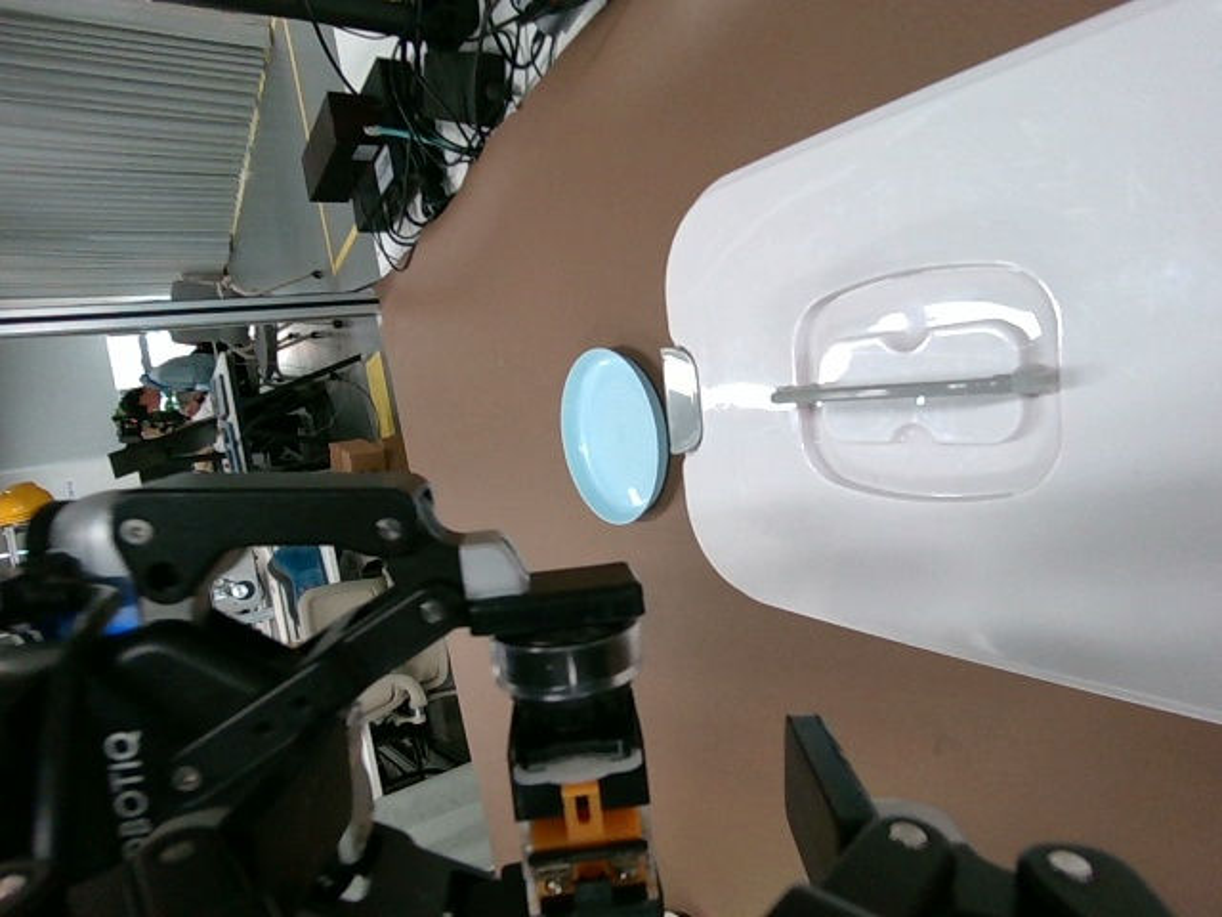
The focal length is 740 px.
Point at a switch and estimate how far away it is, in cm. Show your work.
Pixel: (573, 744)
Edges: (510, 779), (647, 766)
Span in the image = √((647 - 510)² + (779 - 766)²) = 138 px
True span ≈ 2.8 cm
Depth = focal length · true span / span in the image = 740 · 2.8 / 138 = 15.0 cm
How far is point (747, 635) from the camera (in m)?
0.65
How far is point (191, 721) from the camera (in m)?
0.14
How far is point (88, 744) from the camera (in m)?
0.14
